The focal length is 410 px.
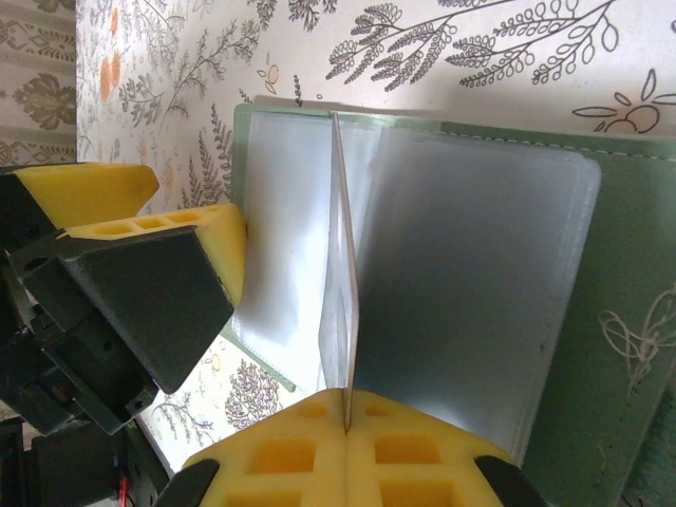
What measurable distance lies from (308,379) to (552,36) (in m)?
0.12

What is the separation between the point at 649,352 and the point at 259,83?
0.16 meters

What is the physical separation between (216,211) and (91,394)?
7.2 centimetres

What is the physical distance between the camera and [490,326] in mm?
93

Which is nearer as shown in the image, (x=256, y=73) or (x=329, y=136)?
(x=329, y=136)

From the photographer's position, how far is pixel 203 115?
21.6 centimetres

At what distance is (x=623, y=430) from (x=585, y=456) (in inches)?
0.40

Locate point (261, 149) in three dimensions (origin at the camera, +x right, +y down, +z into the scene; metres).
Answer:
(-0.032, -0.041, 0.165)

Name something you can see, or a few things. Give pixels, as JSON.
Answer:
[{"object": "clear leaf", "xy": [341, 264]}]

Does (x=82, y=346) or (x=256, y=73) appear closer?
(x=82, y=346)

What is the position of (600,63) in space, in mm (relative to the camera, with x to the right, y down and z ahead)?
(50, -37, 79)

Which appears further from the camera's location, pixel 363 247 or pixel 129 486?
pixel 129 486

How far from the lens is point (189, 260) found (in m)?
0.13

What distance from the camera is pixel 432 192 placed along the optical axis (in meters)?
0.10

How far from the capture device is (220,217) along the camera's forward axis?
0.15 metres

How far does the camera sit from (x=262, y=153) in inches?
6.46

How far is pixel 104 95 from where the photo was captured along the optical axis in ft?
1.25

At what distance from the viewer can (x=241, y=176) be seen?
0.18 m
